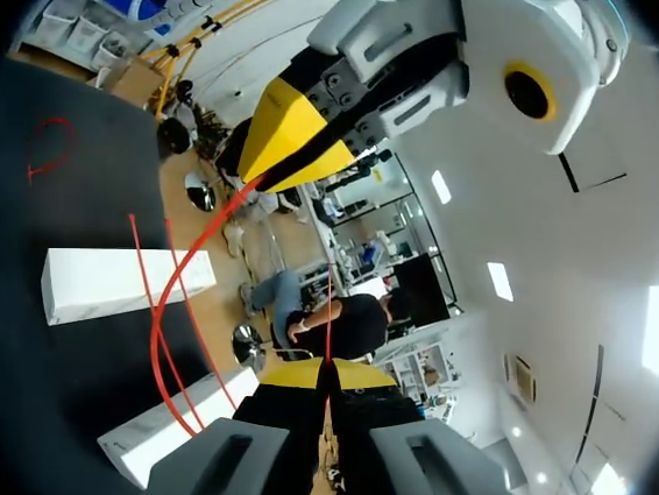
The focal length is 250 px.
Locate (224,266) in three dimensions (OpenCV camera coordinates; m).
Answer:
(-0.817, 0.141, 1.779)

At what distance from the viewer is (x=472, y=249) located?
3.822 metres

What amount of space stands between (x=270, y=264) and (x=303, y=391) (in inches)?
100.05

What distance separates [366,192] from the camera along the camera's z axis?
584.4 centimetres

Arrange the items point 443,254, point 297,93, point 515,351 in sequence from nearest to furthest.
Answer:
point 297,93 → point 515,351 → point 443,254

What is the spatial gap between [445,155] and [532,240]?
2.075 m

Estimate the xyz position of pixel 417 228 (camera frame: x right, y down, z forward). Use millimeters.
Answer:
(2115, -455, 5647)

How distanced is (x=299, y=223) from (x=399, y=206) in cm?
287.5

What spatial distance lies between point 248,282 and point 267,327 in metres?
0.421

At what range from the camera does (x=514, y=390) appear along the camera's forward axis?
9.446 feet

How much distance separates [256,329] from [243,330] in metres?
0.188

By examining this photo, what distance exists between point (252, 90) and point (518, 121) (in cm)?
269.5

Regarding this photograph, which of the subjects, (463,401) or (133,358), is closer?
(133,358)

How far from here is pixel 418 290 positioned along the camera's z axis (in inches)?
80.02

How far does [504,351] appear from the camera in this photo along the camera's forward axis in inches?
127.55

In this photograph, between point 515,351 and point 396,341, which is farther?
point 396,341

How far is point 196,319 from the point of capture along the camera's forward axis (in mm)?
1284

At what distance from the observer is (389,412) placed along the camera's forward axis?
57mm

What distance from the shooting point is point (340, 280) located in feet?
5.986

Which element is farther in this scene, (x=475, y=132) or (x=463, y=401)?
(x=463, y=401)

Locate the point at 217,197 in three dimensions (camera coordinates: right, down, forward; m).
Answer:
(-1.009, -0.455, 2.016)

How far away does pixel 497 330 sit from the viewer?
11.341 ft

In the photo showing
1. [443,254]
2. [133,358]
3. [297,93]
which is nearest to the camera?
[297,93]
